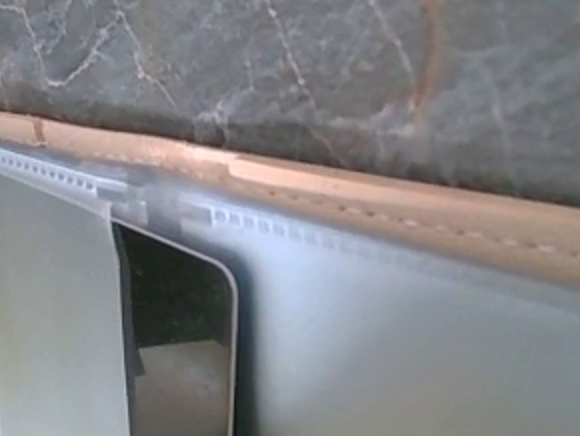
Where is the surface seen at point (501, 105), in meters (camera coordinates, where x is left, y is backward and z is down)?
(-0.017, -0.064, -0.009)

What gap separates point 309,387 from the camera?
3.17 inches

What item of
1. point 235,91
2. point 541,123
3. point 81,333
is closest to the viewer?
point 541,123

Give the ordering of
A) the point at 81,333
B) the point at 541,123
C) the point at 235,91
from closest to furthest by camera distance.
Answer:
the point at 541,123, the point at 235,91, the point at 81,333

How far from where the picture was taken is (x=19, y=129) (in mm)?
119

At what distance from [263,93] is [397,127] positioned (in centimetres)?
1.7

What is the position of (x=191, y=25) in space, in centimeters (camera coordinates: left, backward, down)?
(1.1, -8.9, -2.2)

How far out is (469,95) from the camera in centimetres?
6.6

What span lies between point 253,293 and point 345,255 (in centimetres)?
1.4

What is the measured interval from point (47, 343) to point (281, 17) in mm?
66

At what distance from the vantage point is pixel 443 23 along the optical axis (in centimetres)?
6.7

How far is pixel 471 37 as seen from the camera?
6.5 cm

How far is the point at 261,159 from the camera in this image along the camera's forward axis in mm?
84

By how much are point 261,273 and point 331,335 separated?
0.011 metres

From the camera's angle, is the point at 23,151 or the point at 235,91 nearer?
the point at 235,91

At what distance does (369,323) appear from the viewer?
7.4 cm

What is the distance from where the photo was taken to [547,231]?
0.063 m

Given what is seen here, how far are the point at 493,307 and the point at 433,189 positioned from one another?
12mm

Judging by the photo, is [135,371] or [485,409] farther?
[135,371]

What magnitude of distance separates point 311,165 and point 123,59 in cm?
3.4

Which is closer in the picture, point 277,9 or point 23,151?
point 277,9

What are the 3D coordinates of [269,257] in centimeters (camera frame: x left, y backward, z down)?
(0.2, -8.1, 0.4)

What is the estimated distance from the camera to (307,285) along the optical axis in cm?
7.8
